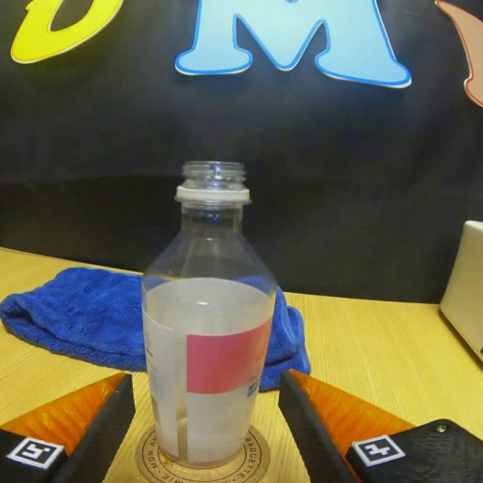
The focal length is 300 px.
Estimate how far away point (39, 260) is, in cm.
54.7
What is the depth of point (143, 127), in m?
0.42
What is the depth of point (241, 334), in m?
0.11
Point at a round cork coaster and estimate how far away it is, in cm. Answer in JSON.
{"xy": [192, 476], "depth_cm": 12.6}
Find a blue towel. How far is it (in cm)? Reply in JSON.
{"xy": [76, 315], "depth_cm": 28.4}
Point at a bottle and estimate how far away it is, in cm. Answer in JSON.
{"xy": [209, 287], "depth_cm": 10.8}
